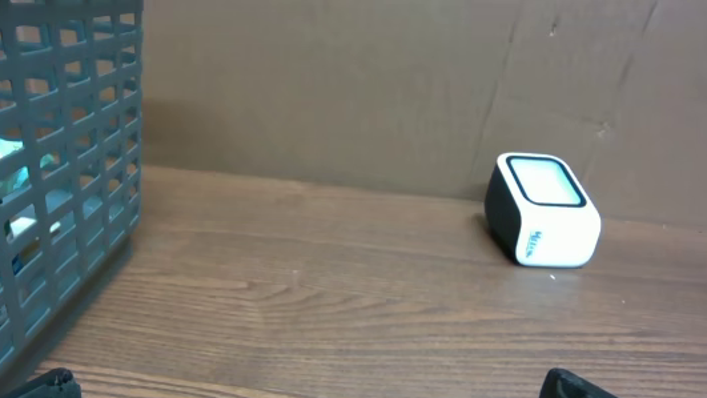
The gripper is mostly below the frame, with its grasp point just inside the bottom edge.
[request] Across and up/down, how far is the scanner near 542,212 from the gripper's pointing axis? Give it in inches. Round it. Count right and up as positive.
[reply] (10, -4)
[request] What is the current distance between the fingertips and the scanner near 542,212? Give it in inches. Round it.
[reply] 17
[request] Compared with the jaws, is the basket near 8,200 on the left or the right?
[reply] left
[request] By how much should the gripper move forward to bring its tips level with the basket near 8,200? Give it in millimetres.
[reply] 140
